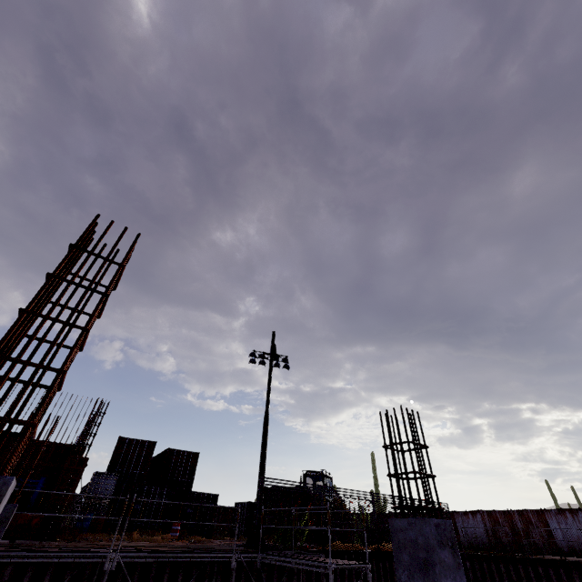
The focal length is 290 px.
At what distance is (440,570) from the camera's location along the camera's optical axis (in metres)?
3.53

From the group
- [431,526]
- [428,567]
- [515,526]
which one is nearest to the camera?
[428,567]

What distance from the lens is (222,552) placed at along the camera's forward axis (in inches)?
399

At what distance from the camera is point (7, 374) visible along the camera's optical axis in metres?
2.17

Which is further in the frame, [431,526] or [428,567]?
[431,526]

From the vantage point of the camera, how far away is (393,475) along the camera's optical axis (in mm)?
4422

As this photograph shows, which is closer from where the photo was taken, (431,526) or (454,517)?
(431,526)

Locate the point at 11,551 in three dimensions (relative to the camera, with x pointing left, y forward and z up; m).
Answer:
(7.16, 7.45, -6.67)

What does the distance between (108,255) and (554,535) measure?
1084 inches

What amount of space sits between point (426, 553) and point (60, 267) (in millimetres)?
5302

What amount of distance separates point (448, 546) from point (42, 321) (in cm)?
535

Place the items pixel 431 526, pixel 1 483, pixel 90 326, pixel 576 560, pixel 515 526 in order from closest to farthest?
pixel 1 483, pixel 90 326, pixel 431 526, pixel 576 560, pixel 515 526

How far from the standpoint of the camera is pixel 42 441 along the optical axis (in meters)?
13.4

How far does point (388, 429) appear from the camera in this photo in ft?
16.4

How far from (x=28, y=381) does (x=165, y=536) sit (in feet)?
61.4

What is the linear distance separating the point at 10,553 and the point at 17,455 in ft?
29.4

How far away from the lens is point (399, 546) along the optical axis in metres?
3.92

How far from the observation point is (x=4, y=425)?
6.65 ft

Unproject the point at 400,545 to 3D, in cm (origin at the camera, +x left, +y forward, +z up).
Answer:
(-147, 392, -342)

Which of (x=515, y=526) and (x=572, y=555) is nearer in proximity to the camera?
(x=572, y=555)

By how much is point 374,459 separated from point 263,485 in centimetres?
3023

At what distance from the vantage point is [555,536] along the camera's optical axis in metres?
17.6

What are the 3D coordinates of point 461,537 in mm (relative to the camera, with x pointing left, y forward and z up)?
(-12405, 21172, -17963)
